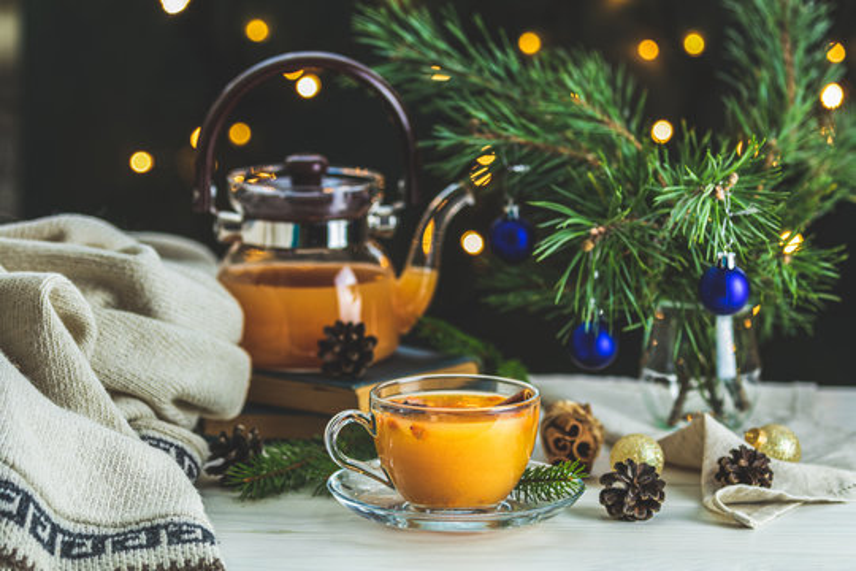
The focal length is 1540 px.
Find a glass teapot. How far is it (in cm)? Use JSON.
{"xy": [317, 233], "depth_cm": 106.9}
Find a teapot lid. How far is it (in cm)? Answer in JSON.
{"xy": [303, 191], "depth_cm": 106.1}
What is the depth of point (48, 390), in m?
0.873
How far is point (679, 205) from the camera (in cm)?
94.3
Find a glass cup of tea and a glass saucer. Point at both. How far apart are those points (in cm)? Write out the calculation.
Glass cup of tea: pixel (446, 438), depth ≈ 86.1 cm
Glass saucer: pixel (438, 521), depth ≈ 85.5 cm
Gap in the image plane ≈ 4.6 cm
Depth gap = 86.1 - 85.5 = 0.6 cm
Distance = √(gap in the image plane² + depth gap²) = √(4.6² + 0.6²) = 4.6 cm
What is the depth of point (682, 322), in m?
1.051
